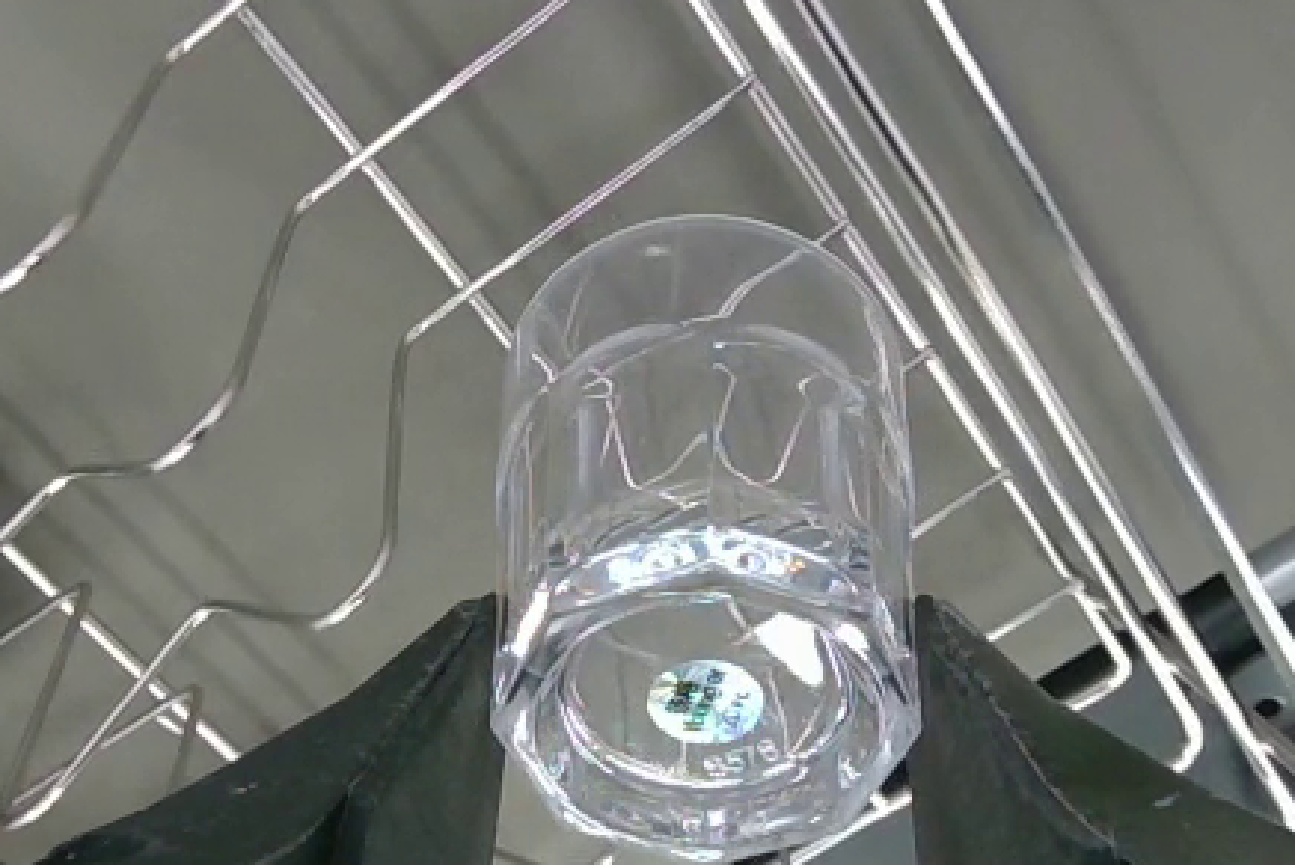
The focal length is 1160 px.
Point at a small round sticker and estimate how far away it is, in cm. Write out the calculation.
Position in the image: (699, 705)
Opposite edges: (648, 702), (764, 702)
Apparent size = 764 - 648 = 116 px
Actual size: about 1.3 cm
Depth = focal length * actual size / apparent size = 1160 * 1.3 / 116 = 13.0 cm
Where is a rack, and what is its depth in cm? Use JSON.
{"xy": [179, 182], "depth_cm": 22.6}
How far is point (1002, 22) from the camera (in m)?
0.217
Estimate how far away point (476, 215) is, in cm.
22.9
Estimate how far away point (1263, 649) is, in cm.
27.3
